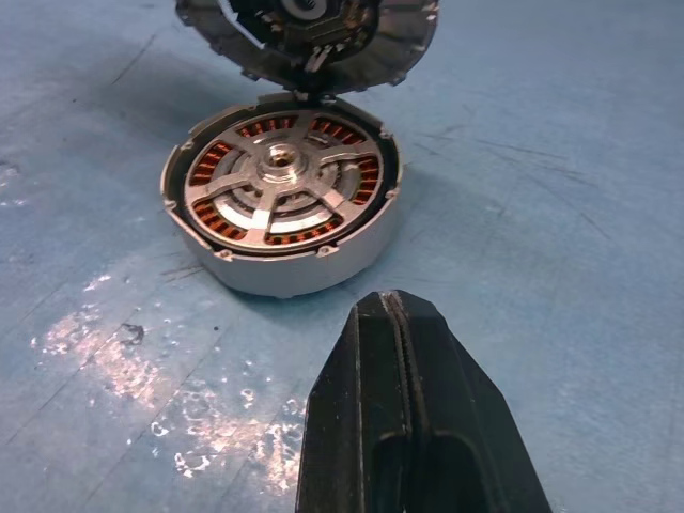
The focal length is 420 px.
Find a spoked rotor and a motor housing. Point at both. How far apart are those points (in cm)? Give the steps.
Spoked rotor: pixel (280, 182), depth ≈ 16.9 cm
Motor housing: pixel (278, 274), depth ≈ 14.9 cm
Offset in the image plane ≈ 3.6 cm
Depth offset = 16.9 - 14.9 = 2.0 cm
Total distance = √(offset in the image plane² + depth offset²) = √(3.6² + 2.0²) = 4.1 cm
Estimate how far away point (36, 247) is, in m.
0.19
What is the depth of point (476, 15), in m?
0.30
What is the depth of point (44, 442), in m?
0.14
